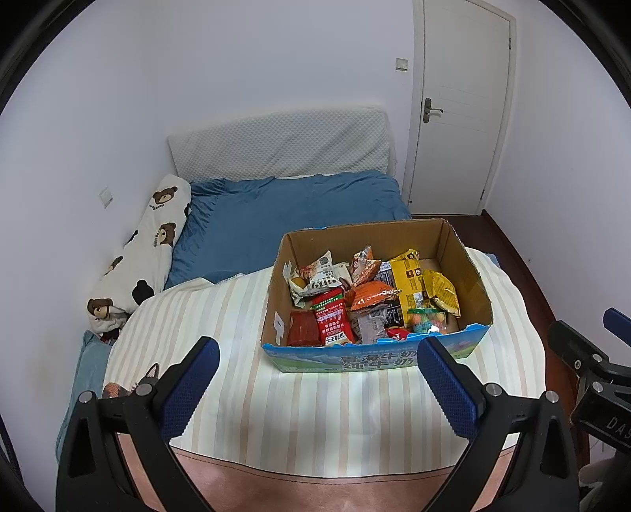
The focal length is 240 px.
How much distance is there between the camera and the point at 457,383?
0.067 meters

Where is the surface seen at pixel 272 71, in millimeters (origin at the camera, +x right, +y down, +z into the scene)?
(-263, -1167, 1063)

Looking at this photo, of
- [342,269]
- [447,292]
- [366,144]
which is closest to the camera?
[447,292]

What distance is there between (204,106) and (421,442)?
5.948 ft

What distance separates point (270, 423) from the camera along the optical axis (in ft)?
1.036

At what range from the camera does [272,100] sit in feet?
3.961

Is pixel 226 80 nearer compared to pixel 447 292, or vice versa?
pixel 447 292

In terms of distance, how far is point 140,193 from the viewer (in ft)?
3.581

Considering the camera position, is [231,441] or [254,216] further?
[254,216]

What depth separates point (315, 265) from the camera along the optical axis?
475mm

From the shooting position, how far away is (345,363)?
333mm

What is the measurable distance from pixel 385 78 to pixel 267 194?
1057mm

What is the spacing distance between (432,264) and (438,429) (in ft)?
1.104

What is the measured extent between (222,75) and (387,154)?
3.921 feet

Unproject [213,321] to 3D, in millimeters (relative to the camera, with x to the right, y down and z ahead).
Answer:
(-203, 105, 436)

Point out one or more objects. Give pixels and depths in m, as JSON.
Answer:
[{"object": "cream-striped quilt", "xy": [308, 410], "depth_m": 0.330}, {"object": "open brown cardboard box", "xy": [462, 254], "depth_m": 0.374}]

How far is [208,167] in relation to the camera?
145.2 cm

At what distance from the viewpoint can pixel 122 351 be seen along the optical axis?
1.306 feet
